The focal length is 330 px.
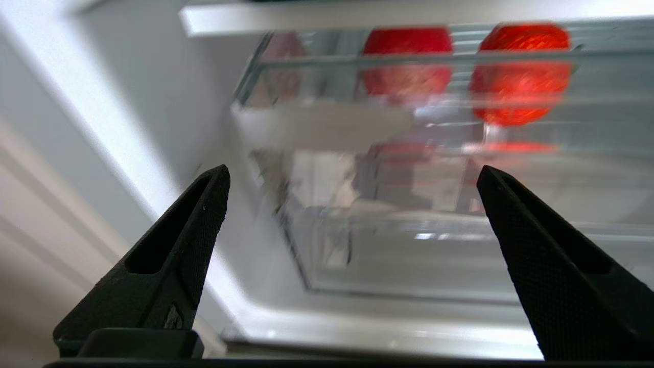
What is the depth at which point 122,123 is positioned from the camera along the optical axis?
4.53 inches

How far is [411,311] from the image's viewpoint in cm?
20.8

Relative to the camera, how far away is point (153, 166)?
13.0 centimetres

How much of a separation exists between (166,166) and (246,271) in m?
0.098

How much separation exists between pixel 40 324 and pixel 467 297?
383 mm

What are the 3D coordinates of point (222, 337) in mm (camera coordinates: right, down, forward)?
(-79, 113, 243)

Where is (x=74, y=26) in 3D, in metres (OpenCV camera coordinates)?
(-0.075, -0.047, 0.096)

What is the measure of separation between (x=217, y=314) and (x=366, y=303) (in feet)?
0.342

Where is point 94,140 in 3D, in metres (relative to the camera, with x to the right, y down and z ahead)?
(-0.086, -0.016, 0.120)

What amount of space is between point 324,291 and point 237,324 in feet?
0.235

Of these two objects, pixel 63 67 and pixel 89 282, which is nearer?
pixel 63 67

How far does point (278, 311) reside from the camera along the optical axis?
0.733ft

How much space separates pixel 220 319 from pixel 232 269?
0.180 feet

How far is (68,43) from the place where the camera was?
0.098m

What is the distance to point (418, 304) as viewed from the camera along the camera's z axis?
0.208 metres

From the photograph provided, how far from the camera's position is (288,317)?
0.225 metres

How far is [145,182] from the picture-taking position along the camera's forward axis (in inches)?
5.30

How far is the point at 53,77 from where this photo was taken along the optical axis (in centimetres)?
10.3
